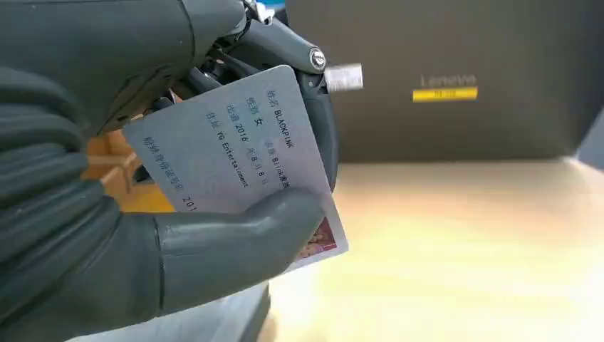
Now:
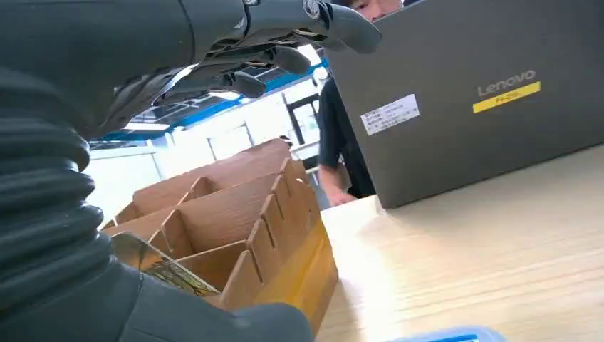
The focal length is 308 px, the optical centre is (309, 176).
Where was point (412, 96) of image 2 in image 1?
[358, 66]
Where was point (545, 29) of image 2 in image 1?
[495, 40]
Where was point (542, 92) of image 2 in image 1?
[477, 98]
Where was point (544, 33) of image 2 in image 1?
[493, 44]
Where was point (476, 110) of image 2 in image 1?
[415, 97]
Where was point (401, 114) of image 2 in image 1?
[346, 82]
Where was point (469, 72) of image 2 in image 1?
[416, 59]
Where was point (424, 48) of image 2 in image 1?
[380, 23]
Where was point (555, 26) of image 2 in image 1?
[503, 40]
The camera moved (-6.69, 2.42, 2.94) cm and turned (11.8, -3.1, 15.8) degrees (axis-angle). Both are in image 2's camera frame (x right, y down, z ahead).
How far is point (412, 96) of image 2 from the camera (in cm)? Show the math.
Same point in image 1: (358, 66)
Lens distortion: small
Without the rotation = (358, 66) rotated by (-11.8, 3.1, -15.8) degrees = (350, 121)
Shift in x = 350 - 412 = -62 px
Pixels from centre = 350 - 309 = 41 px
Depth = (focal length · move right - pixels from centre · move ahead) / shift = (308 · (-6.69) - 41 · 2.94) / (-62) = (-2060.52 - 120.54) / (-62) = -2181.06 / (-62) = 35.2 cm
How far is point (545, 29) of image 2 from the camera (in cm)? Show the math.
Same point in image 1: (495, 40)
Lens distortion: small
Without the rotation = (495, 40) rotated by (-11.8, 3.1, -15.8) degrees = (468, 63)
Shift in x = 468 - 545 = -77 px
Pixels from centre = 468 - 309 = 159 px
Depth = (focal length · move right - pixels from centre · move ahead) / shift = (308 · (-6.69) - 159 · 2.94) / (-77) = (-2060.52 - 467.46) / (-77) = -2527.98 / (-77) = 32.8 cm
